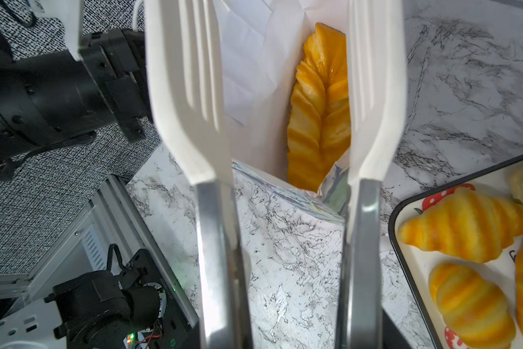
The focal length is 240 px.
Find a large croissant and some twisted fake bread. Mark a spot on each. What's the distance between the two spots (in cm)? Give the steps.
Large croissant: pixel (472, 225), depth ~ 27.0 cm
Twisted fake bread: pixel (470, 301), depth ~ 25.1 cm
Gap in the image plane ~ 7.3 cm
Depth gap = 27.0 - 25.1 = 1.9 cm
Total distance = sqrt(gap in the image plane**2 + depth gap**2) = sqrt(7.3**2 + 1.9**2) = 7.5 cm
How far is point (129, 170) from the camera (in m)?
0.57
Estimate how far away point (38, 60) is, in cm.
16.5
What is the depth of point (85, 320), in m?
0.29
